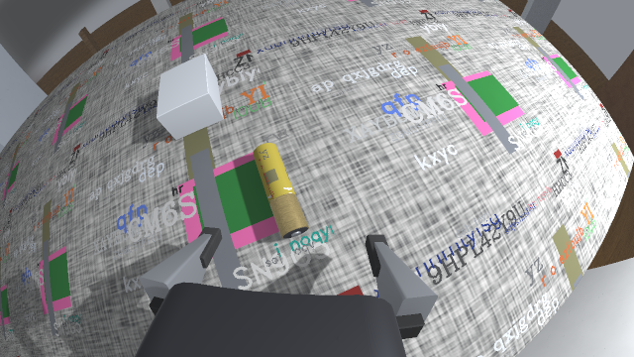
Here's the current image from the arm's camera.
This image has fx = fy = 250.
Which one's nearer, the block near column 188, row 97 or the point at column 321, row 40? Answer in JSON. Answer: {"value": "block near column 188, row 97"}
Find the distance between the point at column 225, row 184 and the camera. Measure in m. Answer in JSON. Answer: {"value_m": 0.176}
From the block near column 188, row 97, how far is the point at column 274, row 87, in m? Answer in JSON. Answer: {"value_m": 0.079}
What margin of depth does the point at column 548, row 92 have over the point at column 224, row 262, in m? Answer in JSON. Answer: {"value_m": 0.053}
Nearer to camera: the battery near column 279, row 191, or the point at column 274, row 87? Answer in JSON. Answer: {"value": "battery near column 279, row 191"}
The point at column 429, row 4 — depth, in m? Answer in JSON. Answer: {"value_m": 0.282}
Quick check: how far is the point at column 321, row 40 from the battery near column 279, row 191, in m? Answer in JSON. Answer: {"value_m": 0.187}
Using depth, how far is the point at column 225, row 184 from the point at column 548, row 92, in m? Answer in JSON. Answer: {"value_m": 0.391}
